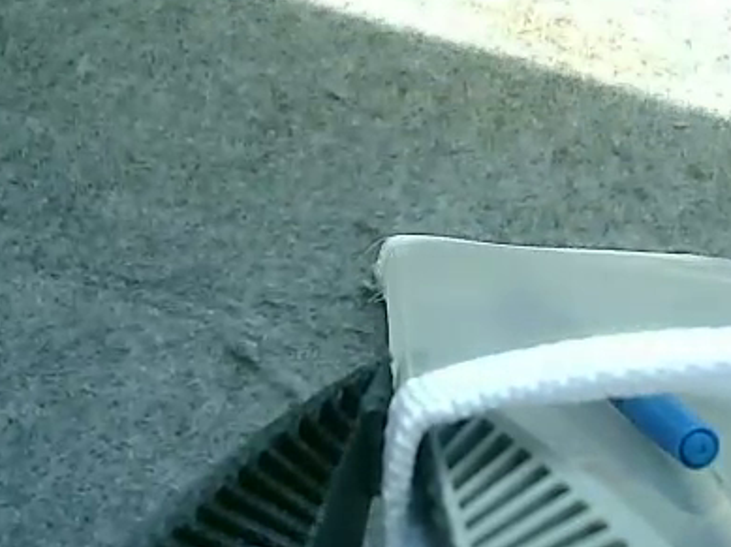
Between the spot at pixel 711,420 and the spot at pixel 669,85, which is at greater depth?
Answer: The spot at pixel 669,85.
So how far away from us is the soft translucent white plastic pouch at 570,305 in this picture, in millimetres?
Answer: 288 millimetres.
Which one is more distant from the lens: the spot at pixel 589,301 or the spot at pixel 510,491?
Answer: The spot at pixel 589,301.
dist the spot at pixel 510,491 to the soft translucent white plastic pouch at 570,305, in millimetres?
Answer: 193 millimetres.
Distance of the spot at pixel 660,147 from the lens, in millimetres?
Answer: 319 millimetres.
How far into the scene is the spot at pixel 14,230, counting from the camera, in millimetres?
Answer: 323 millimetres.
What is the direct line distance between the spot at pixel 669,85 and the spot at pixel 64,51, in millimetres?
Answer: 239 millimetres.
